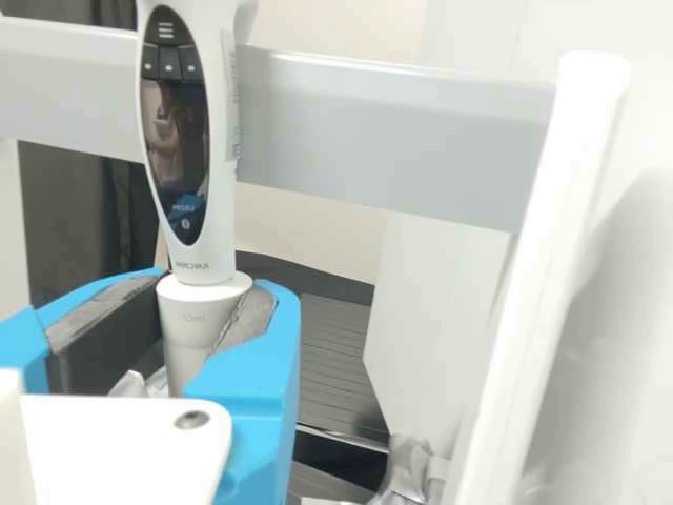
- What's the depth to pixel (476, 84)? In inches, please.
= 6.3
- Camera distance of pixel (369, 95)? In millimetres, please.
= 166
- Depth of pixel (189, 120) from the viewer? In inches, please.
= 4.3
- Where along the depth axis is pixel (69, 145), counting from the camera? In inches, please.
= 8.1
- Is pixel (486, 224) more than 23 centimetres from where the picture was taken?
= No.
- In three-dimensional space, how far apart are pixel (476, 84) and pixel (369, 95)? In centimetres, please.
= 3.7
